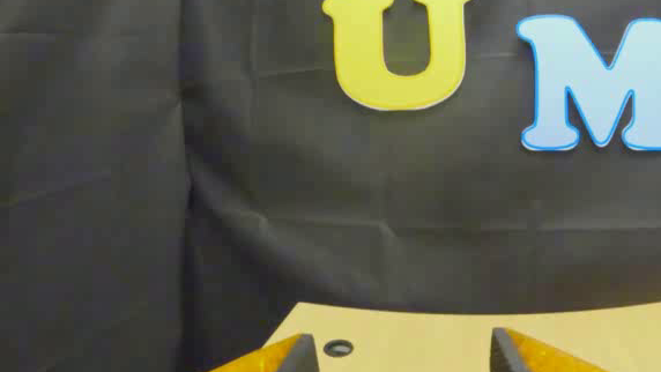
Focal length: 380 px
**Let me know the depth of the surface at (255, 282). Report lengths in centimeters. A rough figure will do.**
Close to 87 cm.

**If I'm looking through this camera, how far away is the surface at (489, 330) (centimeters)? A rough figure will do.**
Estimated at 63 cm.

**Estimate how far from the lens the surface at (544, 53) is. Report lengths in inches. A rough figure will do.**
Around 23 in.

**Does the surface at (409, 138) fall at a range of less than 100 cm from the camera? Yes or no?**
Yes

